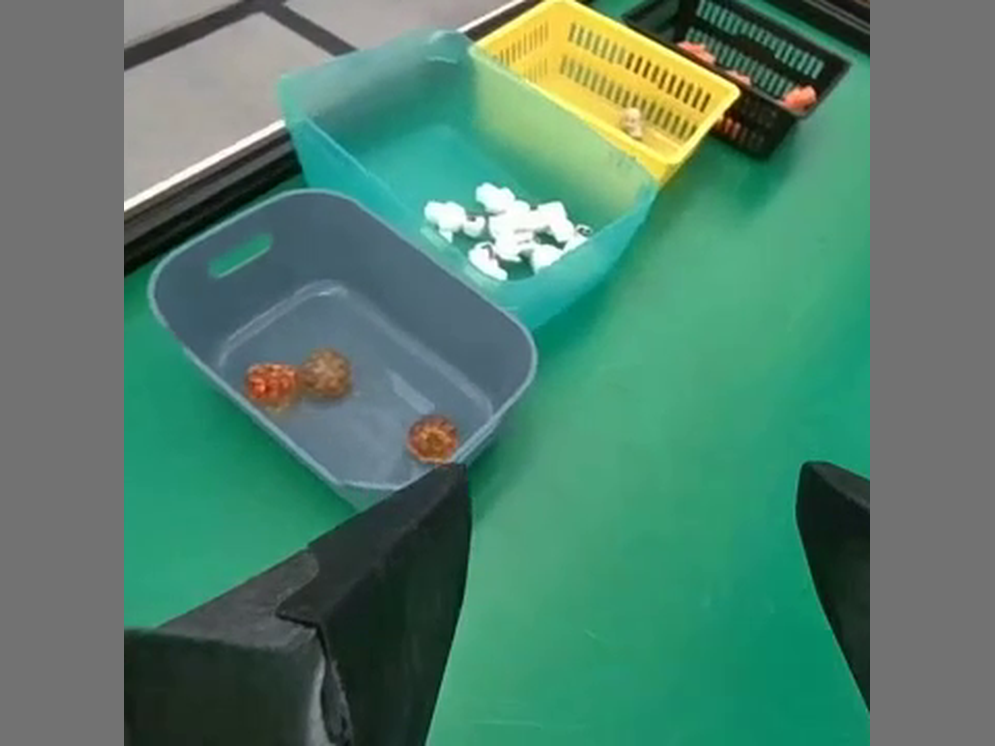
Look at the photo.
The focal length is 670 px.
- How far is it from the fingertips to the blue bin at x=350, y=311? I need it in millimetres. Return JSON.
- {"result_mm": 284}
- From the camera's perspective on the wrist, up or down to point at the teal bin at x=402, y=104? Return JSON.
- {"result": "up"}
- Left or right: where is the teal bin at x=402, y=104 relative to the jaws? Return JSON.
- {"result": "left"}
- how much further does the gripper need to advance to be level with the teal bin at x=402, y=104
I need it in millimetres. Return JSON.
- {"result_mm": 367}
